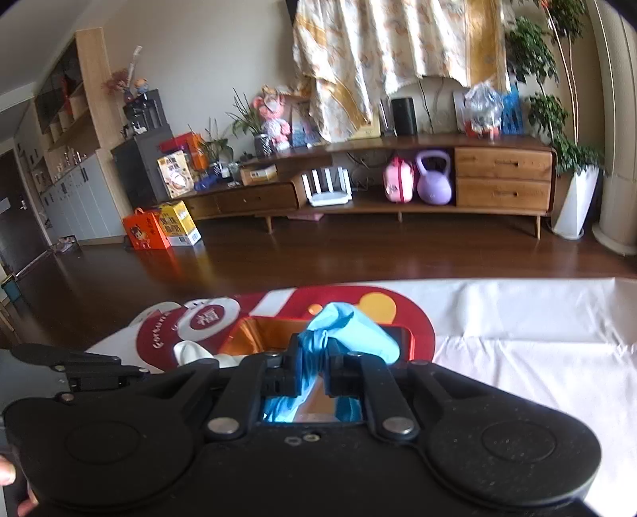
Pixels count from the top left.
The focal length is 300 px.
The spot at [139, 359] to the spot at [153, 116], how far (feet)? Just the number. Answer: 7.6
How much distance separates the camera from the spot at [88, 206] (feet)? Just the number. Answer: 8.3
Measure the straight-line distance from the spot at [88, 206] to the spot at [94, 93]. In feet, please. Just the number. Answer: 4.2
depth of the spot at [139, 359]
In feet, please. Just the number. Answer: 1.2
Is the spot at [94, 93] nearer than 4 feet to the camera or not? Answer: no
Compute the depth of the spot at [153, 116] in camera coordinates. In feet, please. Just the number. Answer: 6.3
